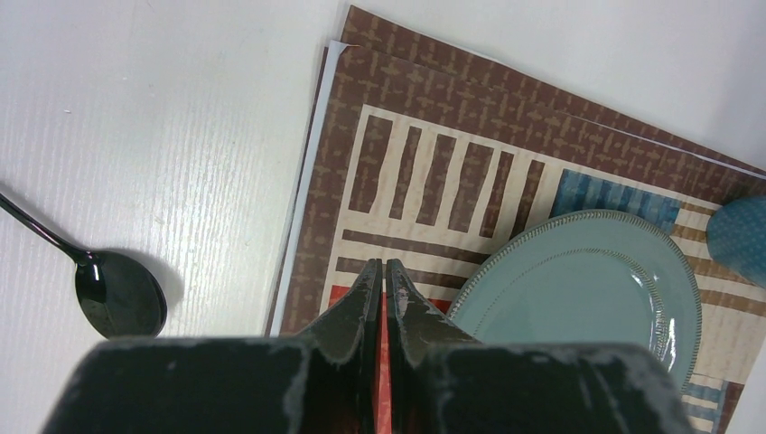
If the photo were rotated a quarter turn clockwise, would the spoon seen at (120, 297) end up nearer the top or bottom?
[A] top
[B] bottom
A
If this image is rotated 90 degrees clockwise, would the spoon seen at (120, 297) end up above or below the gripper?
[A] above
[B] below
A
